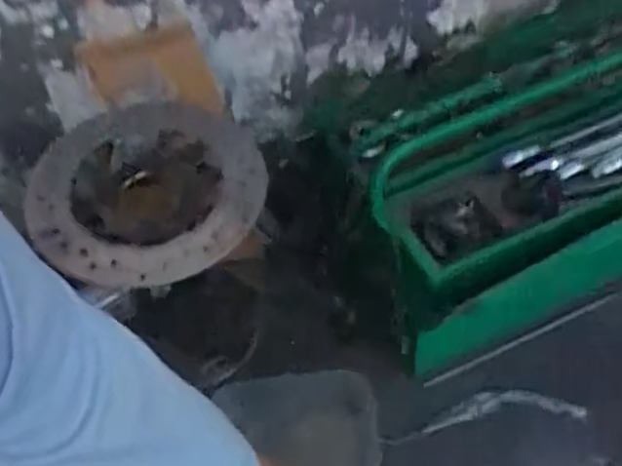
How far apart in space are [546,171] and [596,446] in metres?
0.29

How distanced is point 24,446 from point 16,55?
0.57m

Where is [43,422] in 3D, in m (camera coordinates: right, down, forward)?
(-0.106, 0.075, 0.258)

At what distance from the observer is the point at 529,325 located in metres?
0.75

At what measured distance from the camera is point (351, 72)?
0.87 m

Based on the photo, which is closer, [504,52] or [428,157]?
[428,157]

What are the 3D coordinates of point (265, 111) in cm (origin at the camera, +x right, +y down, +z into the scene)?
(-6.3, -16.8, 89.9)

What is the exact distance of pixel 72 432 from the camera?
26.2 cm

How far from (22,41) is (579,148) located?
0.59 m

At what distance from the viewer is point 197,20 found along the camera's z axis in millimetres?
752

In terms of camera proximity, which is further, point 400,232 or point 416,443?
point 416,443

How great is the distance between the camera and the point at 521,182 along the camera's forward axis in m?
0.64

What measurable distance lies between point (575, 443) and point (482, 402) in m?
0.10

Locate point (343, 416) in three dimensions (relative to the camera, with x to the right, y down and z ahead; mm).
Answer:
(35, 196, 691)

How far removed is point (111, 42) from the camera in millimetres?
721

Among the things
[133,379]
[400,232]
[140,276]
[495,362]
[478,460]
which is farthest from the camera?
[495,362]

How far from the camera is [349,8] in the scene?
31.18 inches

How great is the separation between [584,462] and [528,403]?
0.08 metres

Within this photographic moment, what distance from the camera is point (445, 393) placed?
28.29 inches

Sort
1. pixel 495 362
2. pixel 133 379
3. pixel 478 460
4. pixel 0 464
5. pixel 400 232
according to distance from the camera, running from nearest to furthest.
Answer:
pixel 0 464 → pixel 133 379 → pixel 400 232 → pixel 478 460 → pixel 495 362

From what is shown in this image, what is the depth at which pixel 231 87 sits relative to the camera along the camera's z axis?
84.6cm

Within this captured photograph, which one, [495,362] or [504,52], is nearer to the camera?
[495,362]

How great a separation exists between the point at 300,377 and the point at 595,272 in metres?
0.34
